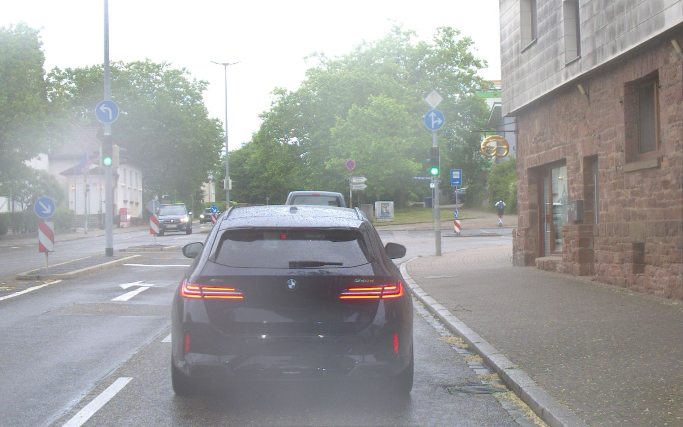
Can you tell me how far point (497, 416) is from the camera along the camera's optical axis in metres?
8.77

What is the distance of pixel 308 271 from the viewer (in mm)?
8670

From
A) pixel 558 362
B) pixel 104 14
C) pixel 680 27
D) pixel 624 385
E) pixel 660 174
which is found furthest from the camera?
pixel 104 14

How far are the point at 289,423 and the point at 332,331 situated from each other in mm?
712

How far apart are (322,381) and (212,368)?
30.7 inches

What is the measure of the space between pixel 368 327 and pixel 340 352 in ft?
0.88

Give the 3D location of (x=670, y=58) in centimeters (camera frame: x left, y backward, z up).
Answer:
(-454, -1672, 205)

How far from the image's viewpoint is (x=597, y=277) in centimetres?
2044

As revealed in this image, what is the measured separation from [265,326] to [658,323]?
6547 millimetres

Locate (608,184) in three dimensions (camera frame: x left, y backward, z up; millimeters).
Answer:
(-4566, -20674, 410)

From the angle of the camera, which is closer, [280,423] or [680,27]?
[280,423]

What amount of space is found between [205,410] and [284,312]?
0.89 meters

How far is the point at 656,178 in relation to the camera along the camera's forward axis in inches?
684

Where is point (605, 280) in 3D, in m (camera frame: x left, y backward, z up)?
(-4.32, -19.75, -1.14)

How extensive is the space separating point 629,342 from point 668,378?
2330mm

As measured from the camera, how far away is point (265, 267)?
8.69 metres

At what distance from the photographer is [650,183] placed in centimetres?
1763

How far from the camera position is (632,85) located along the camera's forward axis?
18.5 m

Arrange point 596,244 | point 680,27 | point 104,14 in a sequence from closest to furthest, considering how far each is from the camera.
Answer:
point 680,27, point 596,244, point 104,14

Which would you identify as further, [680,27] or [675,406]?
[680,27]

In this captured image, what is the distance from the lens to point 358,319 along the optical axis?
28.4ft

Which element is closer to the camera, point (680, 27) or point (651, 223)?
point (680, 27)

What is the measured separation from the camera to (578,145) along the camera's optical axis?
21.9 meters
